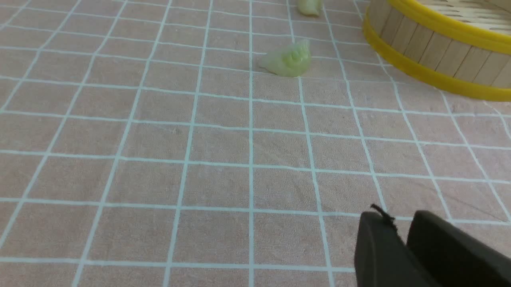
**Find the true width of the green dumpling near x=290, y=61.**
approx. 0.046 m

**The green dumpling near x=290, y=61 is how far from the steamer near x=435, y=52?**
approx. 0.146 m

